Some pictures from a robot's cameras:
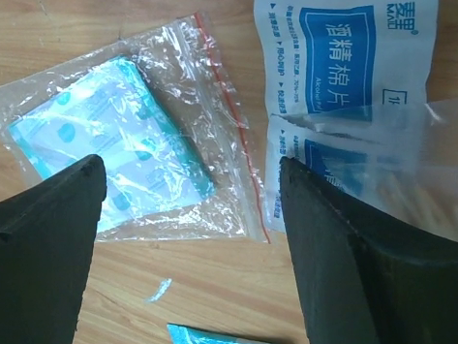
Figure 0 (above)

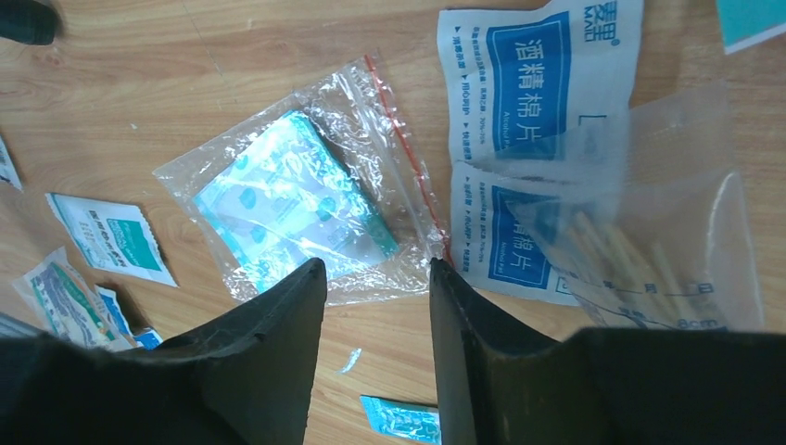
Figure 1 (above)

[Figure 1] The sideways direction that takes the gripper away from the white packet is left.
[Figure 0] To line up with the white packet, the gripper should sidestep right.
